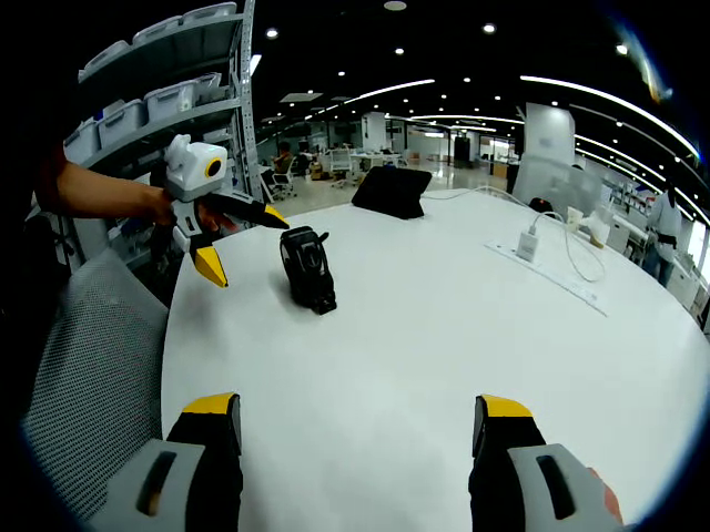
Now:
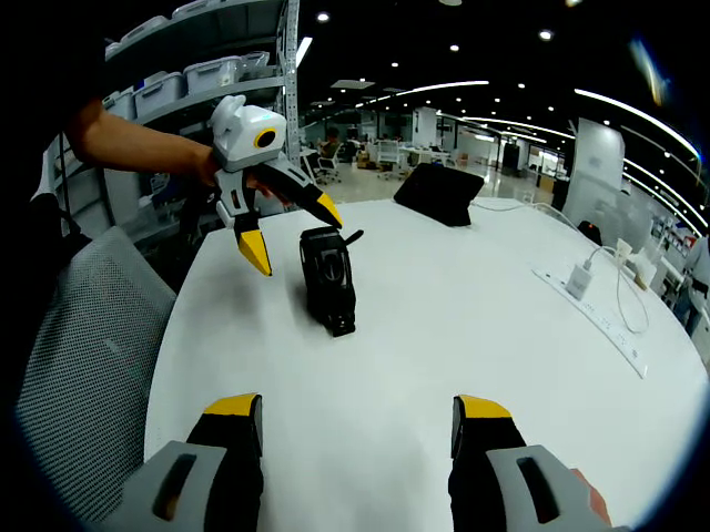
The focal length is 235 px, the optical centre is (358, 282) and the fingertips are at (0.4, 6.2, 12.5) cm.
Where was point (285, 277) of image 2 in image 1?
[267, 274]
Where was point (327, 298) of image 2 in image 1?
[312, 283]
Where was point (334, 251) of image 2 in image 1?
[311, 243]
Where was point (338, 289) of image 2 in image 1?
[319, 275]
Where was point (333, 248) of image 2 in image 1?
[310, 241]
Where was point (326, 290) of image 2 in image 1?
[310, 277]
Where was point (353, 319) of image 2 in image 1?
[334, 297]
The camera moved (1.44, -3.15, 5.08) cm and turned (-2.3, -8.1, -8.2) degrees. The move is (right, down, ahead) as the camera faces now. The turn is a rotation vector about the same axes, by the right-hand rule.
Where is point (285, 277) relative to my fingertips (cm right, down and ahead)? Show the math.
Same point in image 1: (267, 274)
Lens distortion: too large to triangulate
Estimated depth ~ 32.7 cm
Right of the camera ~ -10.4 cm
Down from the camera ~ -0.7 cm
Offset = (right, down, depth) - fingertips = (-10.4, -0.7, 32.7) - (0.4, 6.2, 12.5) = (-10.8, -6.9, 20.2) cm
Between the fingers? no
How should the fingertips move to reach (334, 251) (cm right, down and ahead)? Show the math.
Same point in image 1: (311, 243)
Lens distortion: small
Corrected for the turn = (311, 243) rotated by (2.3, 8.1, 8.2) degrees = (351, 230)
Shift in y = 230 - 251 = -21 px
Pixels from centre = 230 - 282 = -52 px
Depth = (focal length * move down - pixels from centre * move ahead) / shift = (235 * (-3.15) - (-52) * 5.08) / (-21) = (-740.25 - (-264.16)) / (-21) = -476.09 / (-21) = 22.7 cm
Right of the camera = (x - centre x) * depth / focal length = (334 - 358) * 22.7 / 235 = -2.3 cm
Down from the camera = (y - centre y) * depth / focal length = (251 - 282) * 22.7 / 235 = -3.0 cm
Offset = (right, down, depth) - fingertips = (-2.3, -3.0, 22.7) - (0.4, 6.2, 12.5) = (-2.7, -9.2, 10.2) cm
Between the fingers? no
